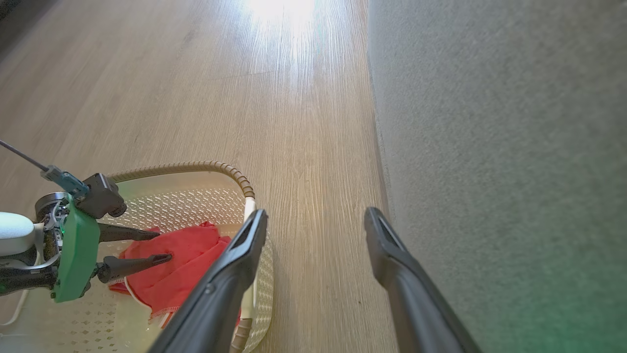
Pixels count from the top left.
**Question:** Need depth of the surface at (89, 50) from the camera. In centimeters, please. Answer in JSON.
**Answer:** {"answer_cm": 74.4}

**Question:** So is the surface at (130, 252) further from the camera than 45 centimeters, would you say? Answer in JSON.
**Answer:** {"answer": false}

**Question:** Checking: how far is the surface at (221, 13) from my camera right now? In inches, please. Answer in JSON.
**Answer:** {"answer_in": 28.4}

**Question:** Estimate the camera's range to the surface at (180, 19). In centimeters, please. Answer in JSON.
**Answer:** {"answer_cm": 74.2}

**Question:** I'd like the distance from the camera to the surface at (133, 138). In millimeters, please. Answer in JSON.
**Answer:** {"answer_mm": 528}

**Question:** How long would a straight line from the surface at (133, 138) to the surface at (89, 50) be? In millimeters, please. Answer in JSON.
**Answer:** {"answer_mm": 500}

